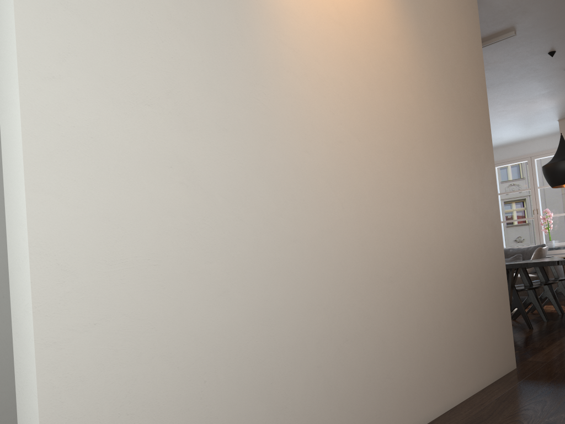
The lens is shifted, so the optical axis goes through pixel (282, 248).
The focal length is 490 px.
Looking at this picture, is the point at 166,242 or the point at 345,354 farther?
the point at 345,354

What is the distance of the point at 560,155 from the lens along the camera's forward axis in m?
4.87

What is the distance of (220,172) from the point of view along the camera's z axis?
154cm

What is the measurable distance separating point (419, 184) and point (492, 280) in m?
1.07

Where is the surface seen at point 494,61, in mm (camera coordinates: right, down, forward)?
(2211, -1955, 5099)

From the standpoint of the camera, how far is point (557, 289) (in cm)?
639

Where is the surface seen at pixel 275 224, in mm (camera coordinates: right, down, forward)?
(-26, -85, 1704)

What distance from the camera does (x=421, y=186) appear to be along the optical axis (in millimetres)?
2553

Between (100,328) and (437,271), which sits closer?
(100,328)

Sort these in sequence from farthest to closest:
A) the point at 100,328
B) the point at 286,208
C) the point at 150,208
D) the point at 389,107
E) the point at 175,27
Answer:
1. the point at 389,107
2. the point at 286,208
3. the point at 175,27
4. the point at 150,208
5. the point at 100,328

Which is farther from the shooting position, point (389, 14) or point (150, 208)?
point (389, 14)

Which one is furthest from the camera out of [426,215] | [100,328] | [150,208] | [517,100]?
[517,100]

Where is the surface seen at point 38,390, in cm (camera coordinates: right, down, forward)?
(-54, 32, 109)

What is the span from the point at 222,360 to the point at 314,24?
4.56 ft

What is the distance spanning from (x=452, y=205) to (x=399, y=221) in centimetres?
65

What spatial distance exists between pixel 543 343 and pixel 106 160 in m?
4.06

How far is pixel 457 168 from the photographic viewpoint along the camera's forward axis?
2.92 m

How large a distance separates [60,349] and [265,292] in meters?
0.69

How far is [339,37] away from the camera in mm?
2113

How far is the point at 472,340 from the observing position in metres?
2.85

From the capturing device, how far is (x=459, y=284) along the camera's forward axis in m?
2.79

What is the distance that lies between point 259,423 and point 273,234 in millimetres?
624

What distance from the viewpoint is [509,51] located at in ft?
16.0
